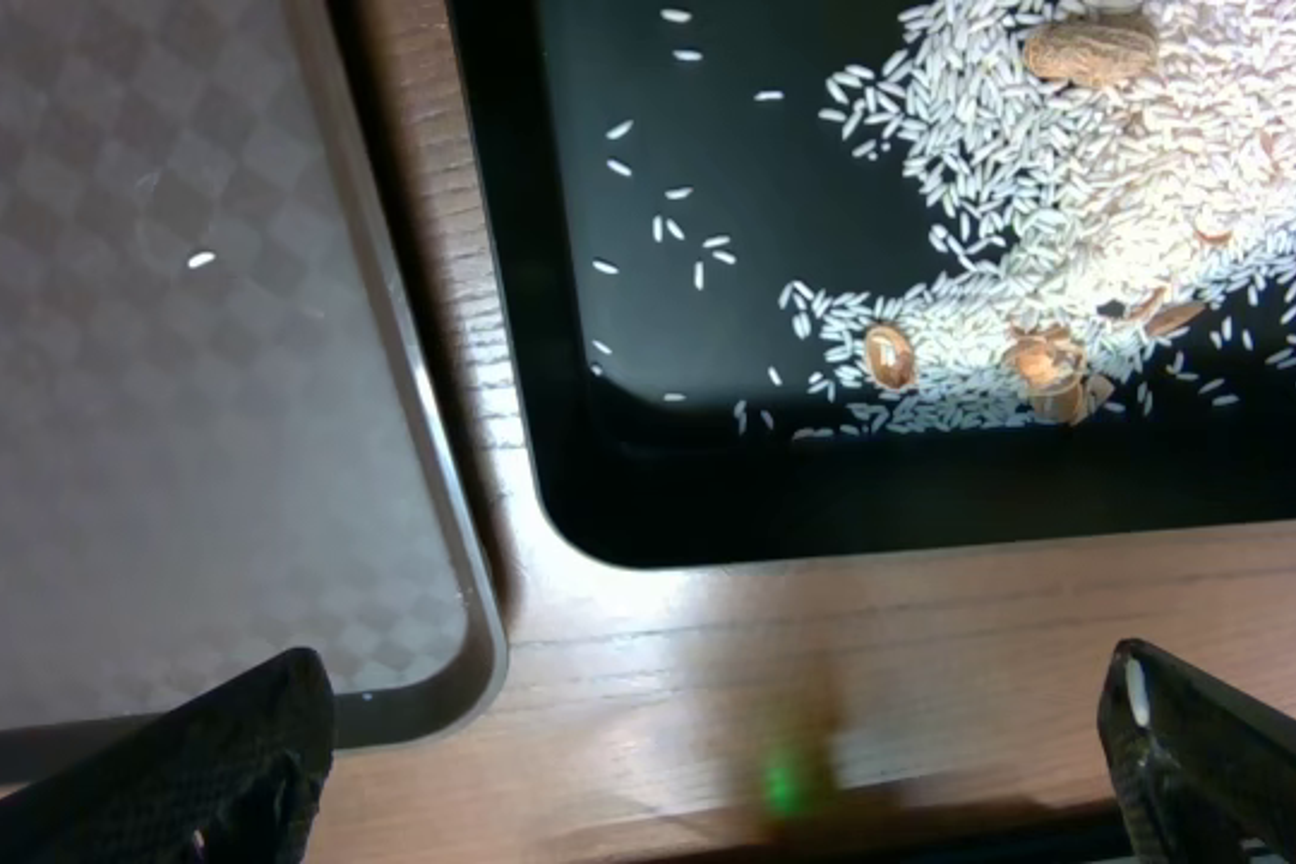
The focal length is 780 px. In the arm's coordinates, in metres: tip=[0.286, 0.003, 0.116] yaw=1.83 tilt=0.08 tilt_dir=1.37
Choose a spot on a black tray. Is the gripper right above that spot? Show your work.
Black tray: pixel (668, 490)
Where the gripper would land: (667, 344)
Gap right in the image ~ -0.001 m
Gap up in the image ~ -0.039 m
Image right, in the arm's axes = (cos(yaw), sin(yaw)) = (cos(1.83), sin(1.83)) = (-0.256, 0.967)
Image up, in the arm's axes = (-sin(yaw), cos(yaw)) = (-0.967, -0.256)
Move = gap right * image right + gap up * image up = -0.001 * (-0.256, 0.967) + (-0.039) * (-0.967, -0.256) = (0.038, 0.009) m
New position = tip + move = (0.286, 0.003) + (0.038, 0.009) = (0.324, 0.012) m
Length of the move = sqrt(0.038**2 + 0.009**2) = 0.039 m
Lined up (within 0.02 m)? 0.039 >= 0.02, so no
